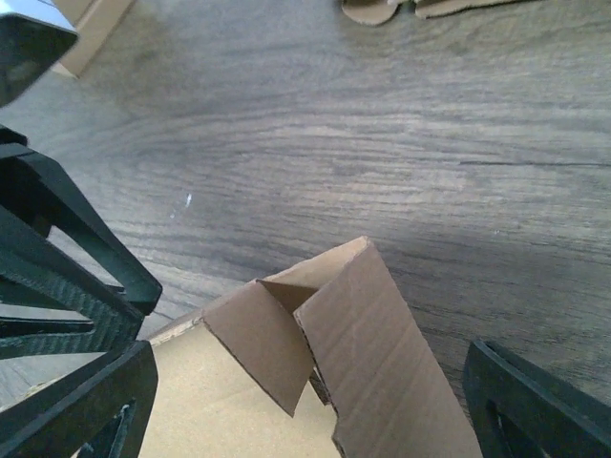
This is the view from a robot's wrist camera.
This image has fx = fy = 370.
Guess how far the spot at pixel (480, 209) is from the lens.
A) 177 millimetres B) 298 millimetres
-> A) 177 millimetres
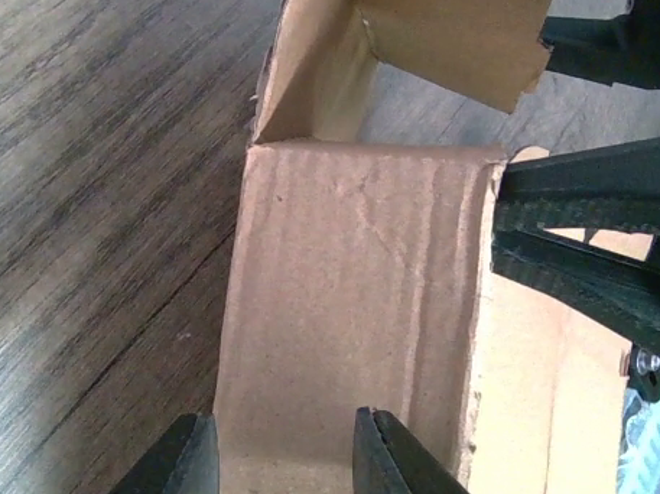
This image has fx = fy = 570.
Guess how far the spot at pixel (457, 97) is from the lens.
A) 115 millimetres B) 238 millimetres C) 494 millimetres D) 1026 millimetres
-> B) 238 millimetres
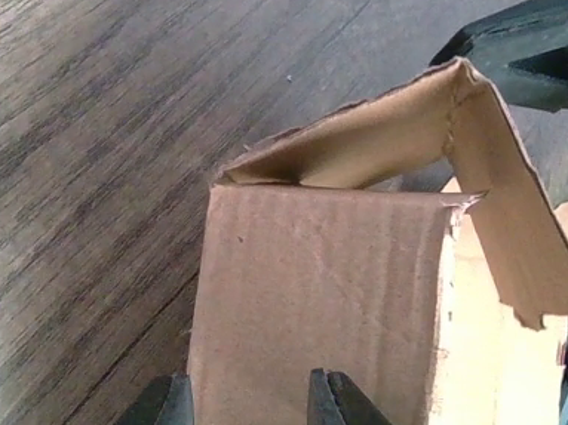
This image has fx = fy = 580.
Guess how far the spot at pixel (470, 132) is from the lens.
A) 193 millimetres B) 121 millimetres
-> B) 121 millimetres
